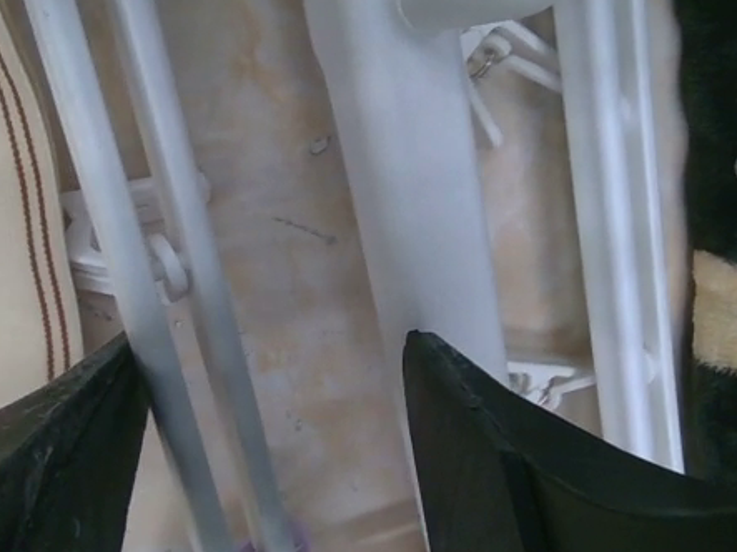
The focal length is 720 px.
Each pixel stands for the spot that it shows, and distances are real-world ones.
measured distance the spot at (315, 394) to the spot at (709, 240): 13 centimetres
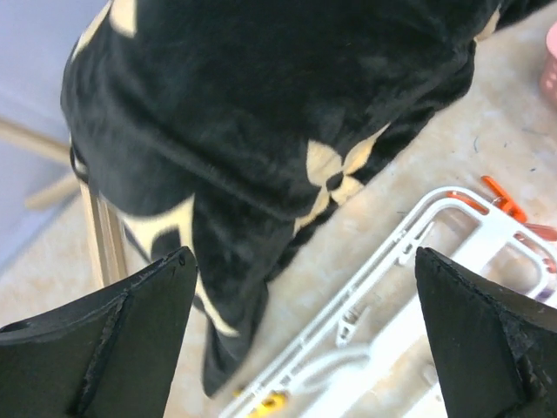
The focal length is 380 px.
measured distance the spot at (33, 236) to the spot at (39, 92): 24 centimetres
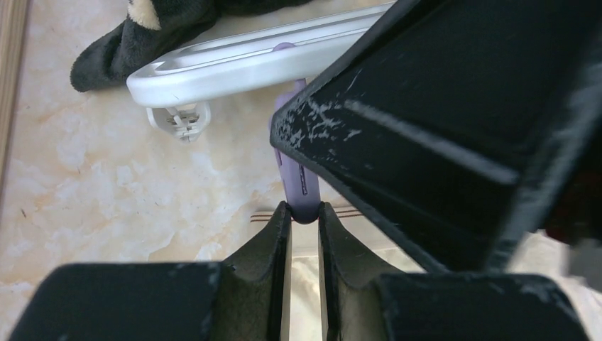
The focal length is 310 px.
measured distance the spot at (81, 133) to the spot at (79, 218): 7 centimetres
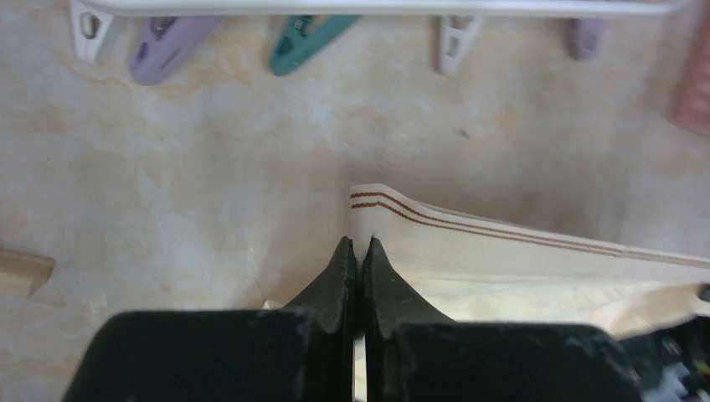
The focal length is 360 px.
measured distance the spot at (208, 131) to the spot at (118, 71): 5 centimetres
